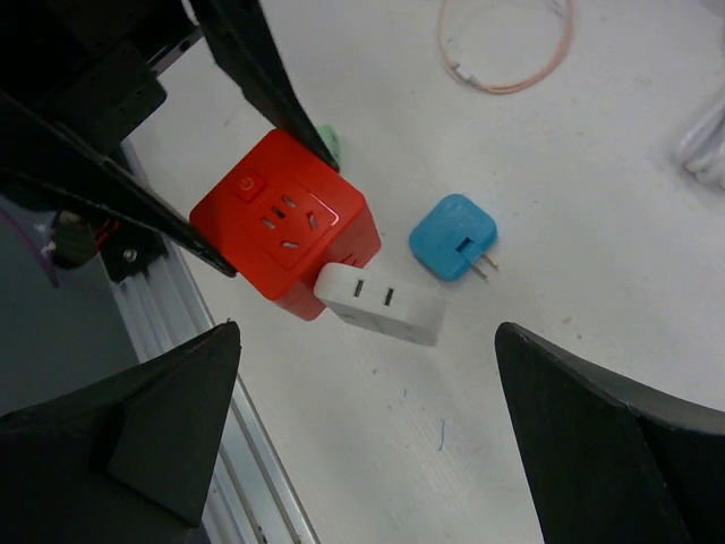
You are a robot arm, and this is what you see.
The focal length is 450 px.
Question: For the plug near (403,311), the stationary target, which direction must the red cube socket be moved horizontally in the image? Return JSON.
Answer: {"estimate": "right"}

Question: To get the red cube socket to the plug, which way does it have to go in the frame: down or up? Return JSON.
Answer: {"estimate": "down"}

